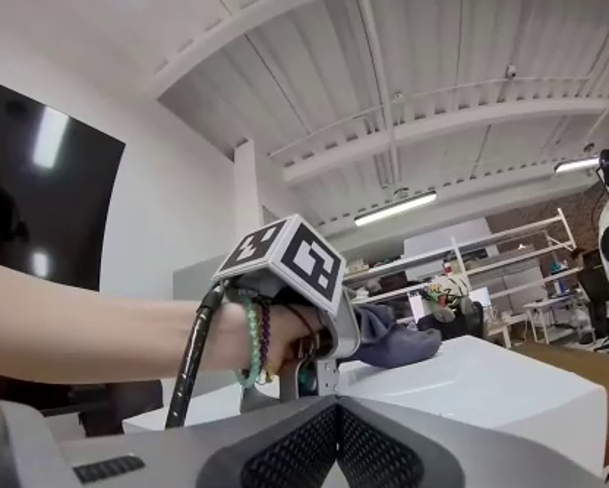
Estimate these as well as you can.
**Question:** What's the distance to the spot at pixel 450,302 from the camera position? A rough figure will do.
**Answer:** The camera is 49 inches from the spot at pixel 450,302.

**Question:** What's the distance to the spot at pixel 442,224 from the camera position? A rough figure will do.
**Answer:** The camera is 138 inches from the spot at pixel 442,224.

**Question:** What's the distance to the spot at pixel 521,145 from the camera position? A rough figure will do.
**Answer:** The camera is 89 inches from the spot at pixel 521,145.

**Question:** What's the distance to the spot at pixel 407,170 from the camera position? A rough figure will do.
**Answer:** The camera is 112 inches from the spot at pixel 407,170.

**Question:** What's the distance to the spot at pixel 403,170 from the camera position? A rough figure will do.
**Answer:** The camera is 112 inches from the spot at pixel 403,170.

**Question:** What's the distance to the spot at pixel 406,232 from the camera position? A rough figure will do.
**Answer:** The camera is 145 inches from the spot at pixel 406,232.

